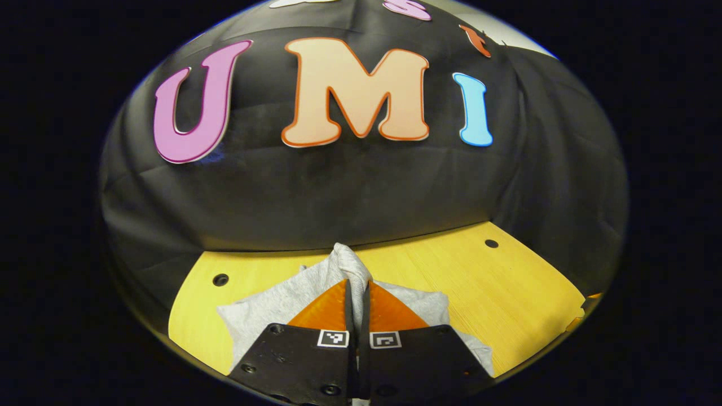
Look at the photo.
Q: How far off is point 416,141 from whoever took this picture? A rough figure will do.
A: 0.38m
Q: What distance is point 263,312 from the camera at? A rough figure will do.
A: 0.24m
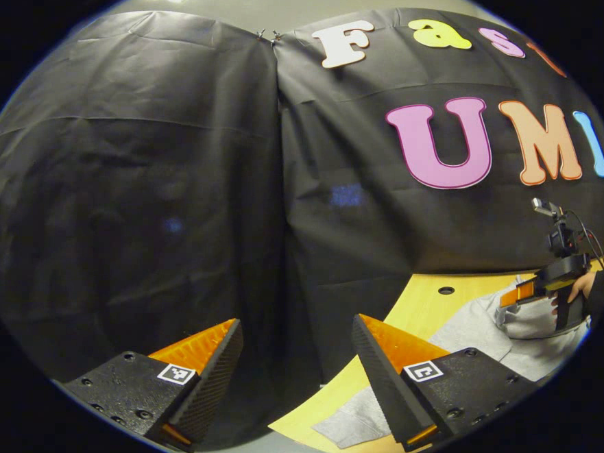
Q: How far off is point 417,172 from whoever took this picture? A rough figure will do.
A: 0.58m
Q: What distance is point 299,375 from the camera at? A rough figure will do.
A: 0.71m
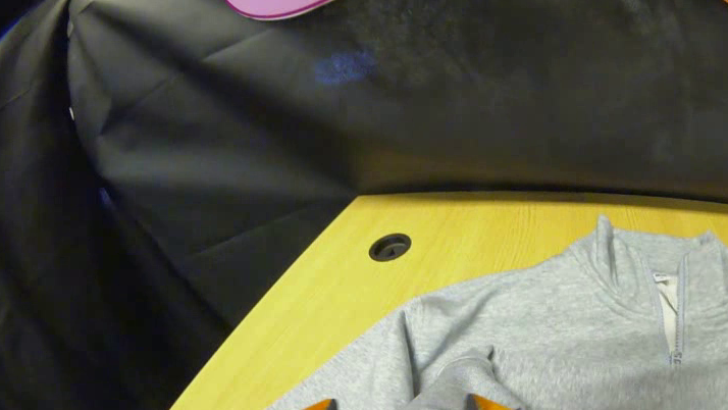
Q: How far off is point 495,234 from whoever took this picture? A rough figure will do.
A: 0.35m
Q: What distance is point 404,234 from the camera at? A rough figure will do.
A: 0.41m
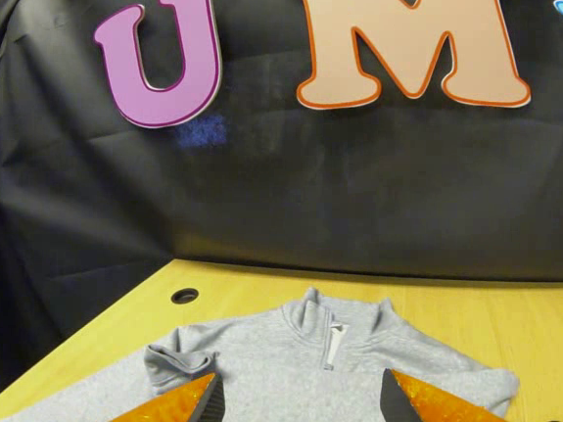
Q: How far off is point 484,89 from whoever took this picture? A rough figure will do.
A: 0.36m
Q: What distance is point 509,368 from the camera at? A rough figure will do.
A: 0.27m
